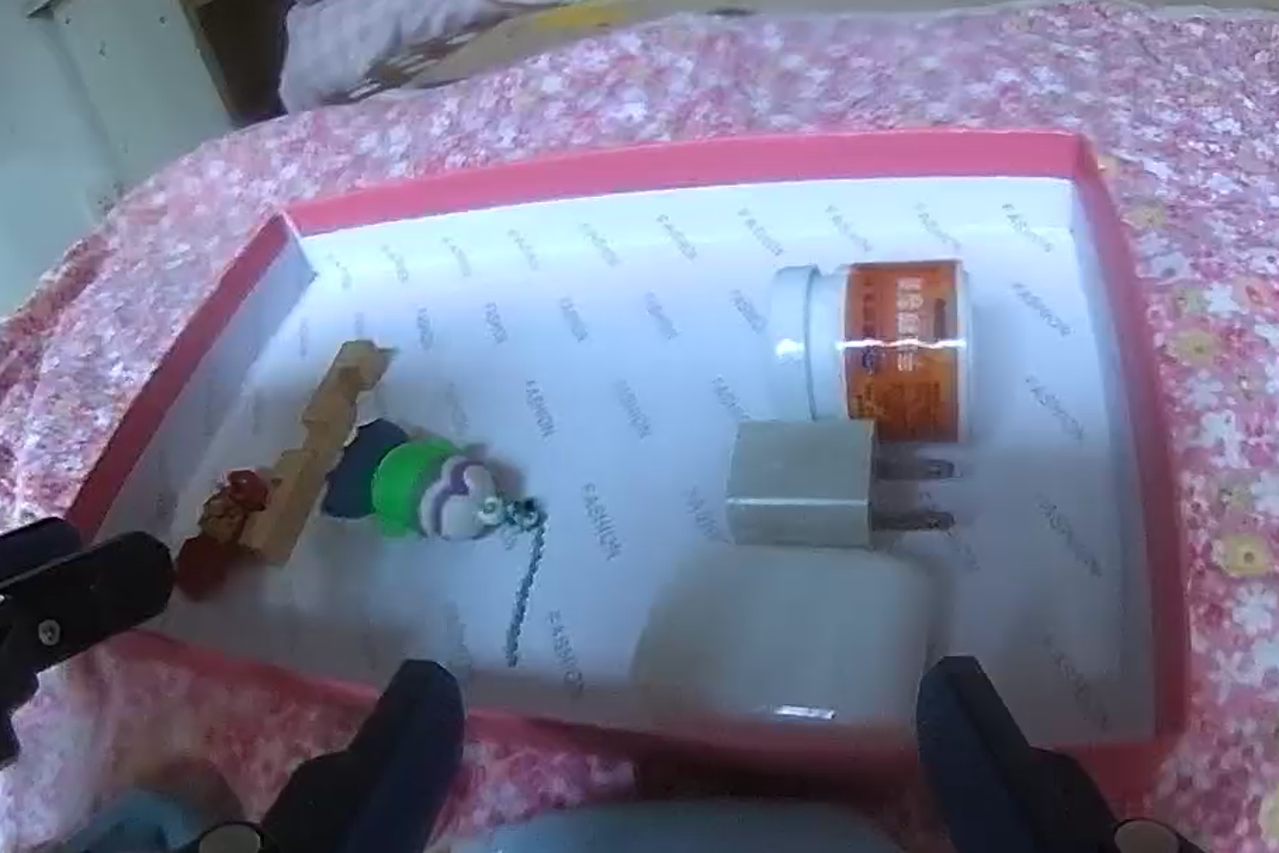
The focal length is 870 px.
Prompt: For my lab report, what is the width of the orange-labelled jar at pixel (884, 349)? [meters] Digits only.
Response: 0.041

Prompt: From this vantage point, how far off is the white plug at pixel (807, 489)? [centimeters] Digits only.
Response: 16.6

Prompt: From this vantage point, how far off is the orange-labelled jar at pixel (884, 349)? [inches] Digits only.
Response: 6.7

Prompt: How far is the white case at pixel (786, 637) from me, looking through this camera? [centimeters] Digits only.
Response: 15.5

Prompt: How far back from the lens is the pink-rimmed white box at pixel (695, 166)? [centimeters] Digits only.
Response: 25.5

